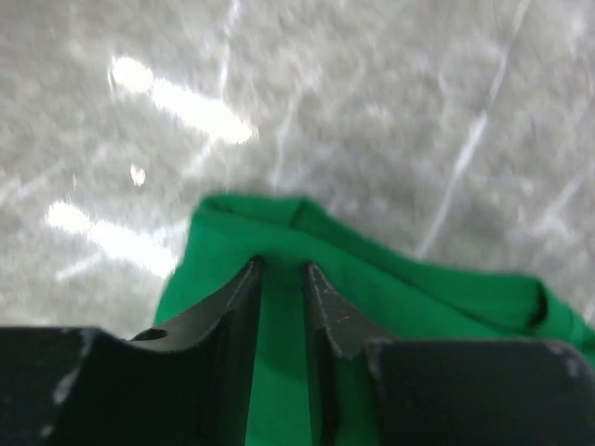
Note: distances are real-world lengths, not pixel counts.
The straight-line distance between the spot at <123, 14> and the spot at <212, 164> is 0.076 m.
The distance from the camera to the spot at <475, 156> is 0.184 m.
The depth of the spot at <249, 190> is 0.179 m.
The spot at <212, 164> has a depth from the camera of 0.175 m.
The spot at <420, 72> and the spot at <475, 156> sit about 0.051 m from each other.
